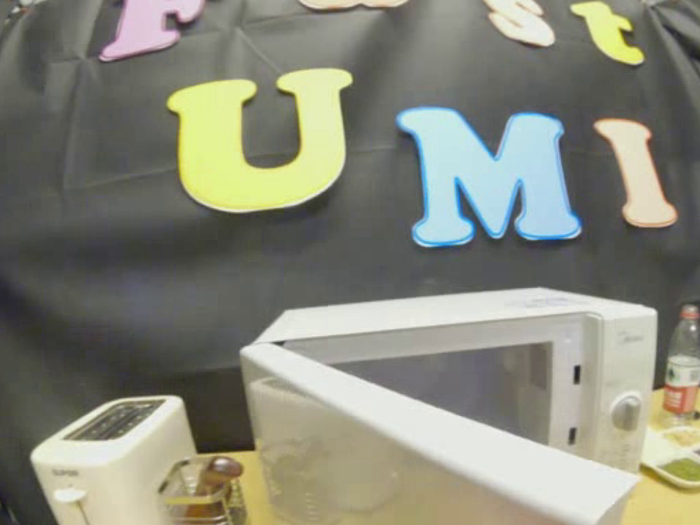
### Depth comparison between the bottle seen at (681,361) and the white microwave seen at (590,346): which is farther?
the bottle

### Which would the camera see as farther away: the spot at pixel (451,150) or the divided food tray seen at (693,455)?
the spot at pixel (451,150)

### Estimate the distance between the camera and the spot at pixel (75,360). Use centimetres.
around 69.8 cm

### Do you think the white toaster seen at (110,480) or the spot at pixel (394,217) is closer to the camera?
the white toaster seen at (110,480)

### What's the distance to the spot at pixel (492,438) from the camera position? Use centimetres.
around 14.9 cm

